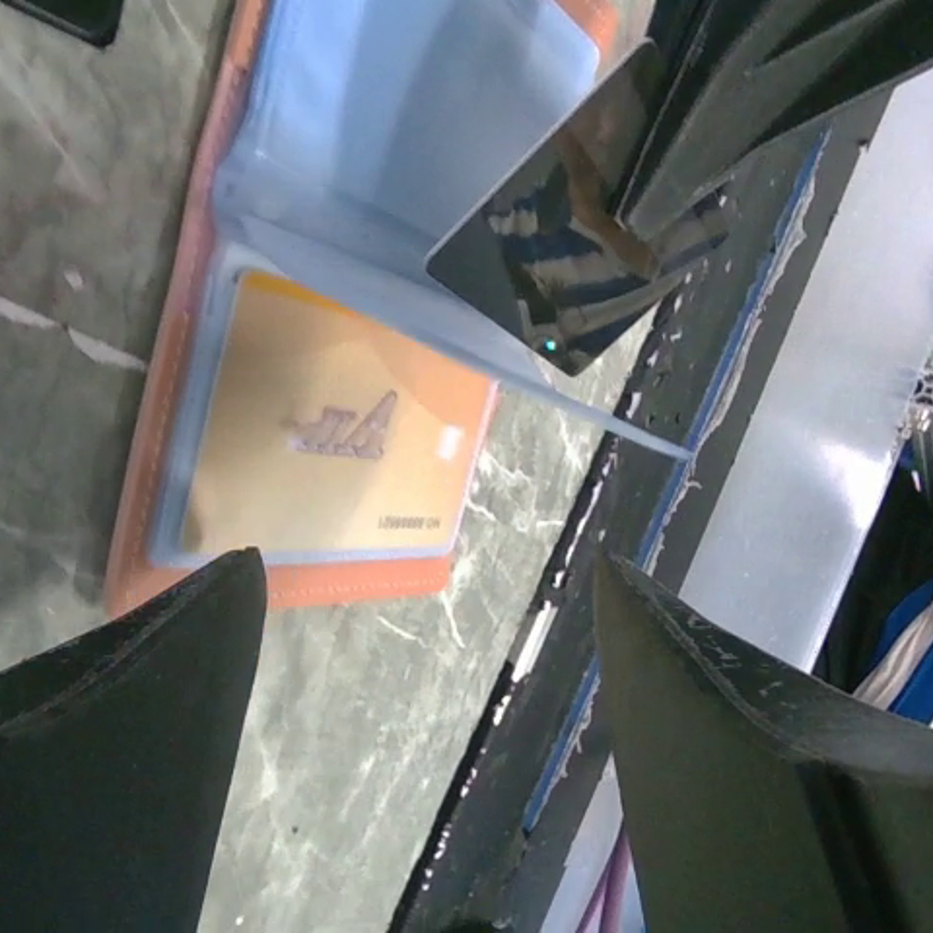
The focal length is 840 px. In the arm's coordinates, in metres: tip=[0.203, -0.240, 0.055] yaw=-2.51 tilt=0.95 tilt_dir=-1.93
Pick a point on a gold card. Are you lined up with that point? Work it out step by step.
Gold card: at (345, 418)
Where the gripper would land if lowered straight down: (261, 492)
Offset right in the image ≈ 0.023 m
Offset up in the image ≈ 0.011 m
Image right, in the arm's axes = (cos(yaw), sin(yaw)) = (cos(-2.51), sin(-2.51)) = (-0.807, -0.590)
Image up, in the arm's axes = (-sin(yaw), cos(yaw)) = (0.590, -0.807)
Move = offset right × image right + offset up × image up = 0.023 × (-0.807, -0.590) + 0.011 × (0.590, -0.807) = (-0.012, -0.022) m
New position = tip + move = (0.203, -0.240) + (-0.012, -0.022) = (0.191, -0.262) m
Distance to move = √((-0.012)² + (-0.022)²) = 0.025 m
Lined up (within 0.02 m)? 0.025 ≥ 0.02, so no
